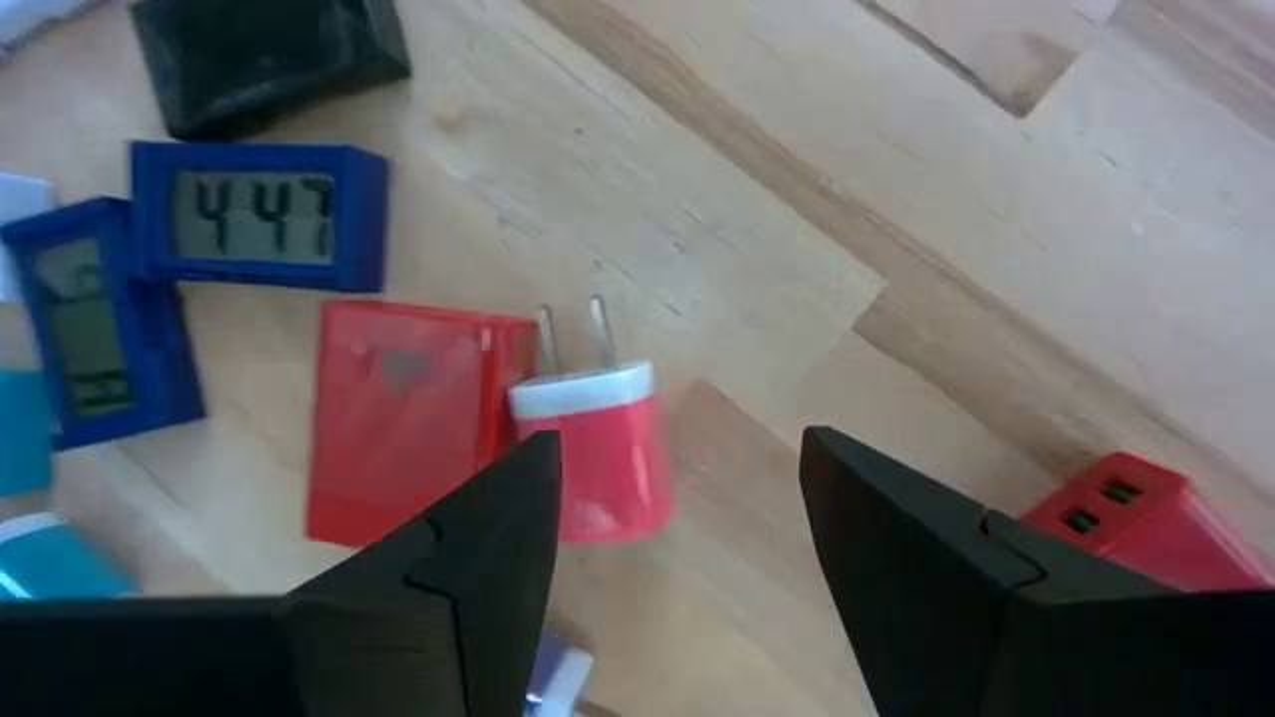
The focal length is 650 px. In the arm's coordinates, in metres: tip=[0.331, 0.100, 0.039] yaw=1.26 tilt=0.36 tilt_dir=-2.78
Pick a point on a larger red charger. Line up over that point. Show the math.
Larger red charger: at (423, 367)
Spot straight below the gripper: (725, 416)
Gap right in the picture ≈ -0.061 m
Gap up in the picture ≈ 0.013 m
Picture right, in the arm's axes = (cos(yaw), sin(yaw)) = (cos(1.26), sin(1.26)) = (0.306, 0.952)
Picture up, in the arm's axes = (-sin(yaw), cos(yaw)) = (-0.952, 0.306)
Move = gap right × picture right + gap up × picture up = -0.061 × (0.306, 0.952) + 0.013 × (-0.952, 0.306) = (-0.031, -0.054) m
Goal = tip + move = (0.331, 0.100) + (-0.031, -0.054) = (0.300, 0.046) m
Length of the move = √((-0.031)² + (-0.054)²) = 0.062 m
Lined up before the move (within 0.02 m)? 0.062 ≥ 0.02, so no
